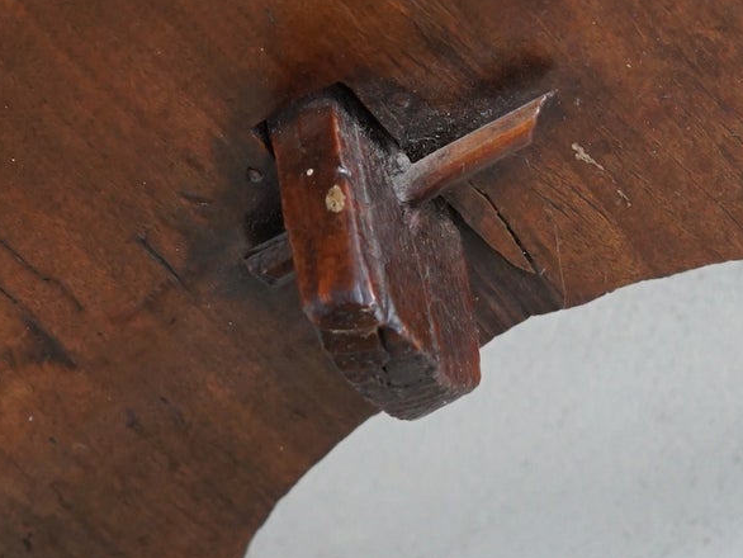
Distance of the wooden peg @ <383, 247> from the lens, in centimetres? Close to 70.8 centimetres.
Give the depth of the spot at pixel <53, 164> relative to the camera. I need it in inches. Roughly 28.8 inches.
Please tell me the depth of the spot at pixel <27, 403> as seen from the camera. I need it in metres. I'd say 0.786 metres.
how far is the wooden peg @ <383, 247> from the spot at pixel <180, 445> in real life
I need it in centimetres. roughly 12.0 centimetres
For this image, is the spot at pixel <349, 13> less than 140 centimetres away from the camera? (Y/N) Y
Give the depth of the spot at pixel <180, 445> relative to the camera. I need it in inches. The spot at pixel <180, 445> sits about 31.6 inches away.
